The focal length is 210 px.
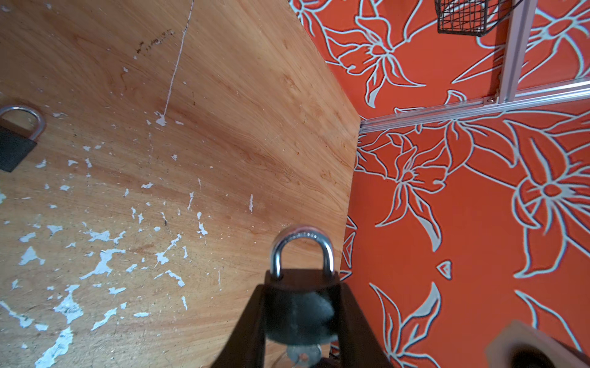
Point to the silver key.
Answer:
(301, 354)

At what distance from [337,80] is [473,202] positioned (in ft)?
1.629

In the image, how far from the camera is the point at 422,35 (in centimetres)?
48.5

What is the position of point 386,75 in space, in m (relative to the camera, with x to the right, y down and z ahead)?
(0.253, -0.278, 0.605)

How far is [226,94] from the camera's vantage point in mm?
331

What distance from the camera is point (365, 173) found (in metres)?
0.762

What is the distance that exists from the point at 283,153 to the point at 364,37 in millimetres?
353

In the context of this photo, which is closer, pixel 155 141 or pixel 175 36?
pixel 155 141

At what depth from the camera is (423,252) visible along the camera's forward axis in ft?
1.884

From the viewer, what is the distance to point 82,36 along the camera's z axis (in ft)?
0.674

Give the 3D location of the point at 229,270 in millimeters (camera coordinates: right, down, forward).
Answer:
(-111, 138, 326)

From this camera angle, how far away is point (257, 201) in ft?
1.231

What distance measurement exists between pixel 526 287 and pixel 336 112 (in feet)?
1.892

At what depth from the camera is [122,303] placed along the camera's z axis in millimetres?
224

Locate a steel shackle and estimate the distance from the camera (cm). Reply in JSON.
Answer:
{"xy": [276, 259], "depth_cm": 8.5}

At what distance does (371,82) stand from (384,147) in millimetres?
223

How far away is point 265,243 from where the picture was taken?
1.271 feet

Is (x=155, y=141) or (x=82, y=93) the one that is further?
(x=155, y=141)

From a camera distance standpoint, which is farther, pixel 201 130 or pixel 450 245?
pixel 450 245
